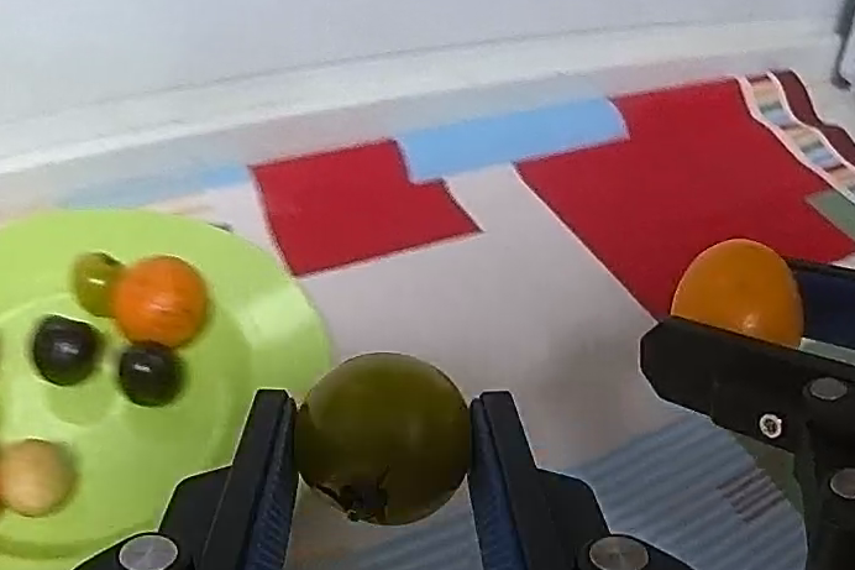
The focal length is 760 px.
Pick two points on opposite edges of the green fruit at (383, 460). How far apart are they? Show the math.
Real span: about 2.6 cm
Edge pixels: (383, 354), (383, 523)
Span in pixels = 523 - 354 = 169 px
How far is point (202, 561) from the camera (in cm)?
7.8
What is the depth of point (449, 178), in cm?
42.3
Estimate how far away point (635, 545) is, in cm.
7.7
